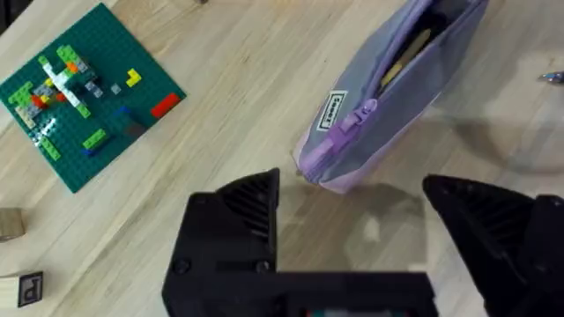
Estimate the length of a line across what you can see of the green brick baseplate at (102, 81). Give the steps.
True size ≈ 16.1 cm
Opposite edges: (32, 143), (142, 46)
Size in the image = √((142 − 32)² + (143 − 46)²) = 147 px
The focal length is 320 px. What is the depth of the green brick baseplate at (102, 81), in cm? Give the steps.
Depth = focal length × true size ÷ size in the image = 320 × 16.1 ÷ 147 = 35.0 cm
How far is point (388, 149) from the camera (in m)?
0.304
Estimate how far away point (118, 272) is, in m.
0.328
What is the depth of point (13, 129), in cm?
36.2
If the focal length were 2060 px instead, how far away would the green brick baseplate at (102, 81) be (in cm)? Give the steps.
Depth = focal length × true size ÷ size in the image = 2060 × 16.1 ÷ 147 = 225.6 cm
